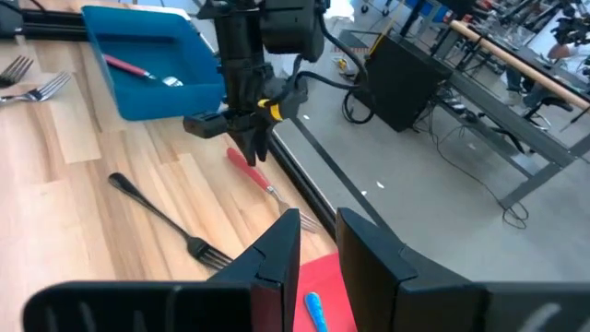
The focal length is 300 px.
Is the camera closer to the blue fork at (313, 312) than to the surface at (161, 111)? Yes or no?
Yes.
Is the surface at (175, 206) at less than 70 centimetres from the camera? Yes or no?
Yes.
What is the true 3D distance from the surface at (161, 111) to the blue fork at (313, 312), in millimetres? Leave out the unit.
380
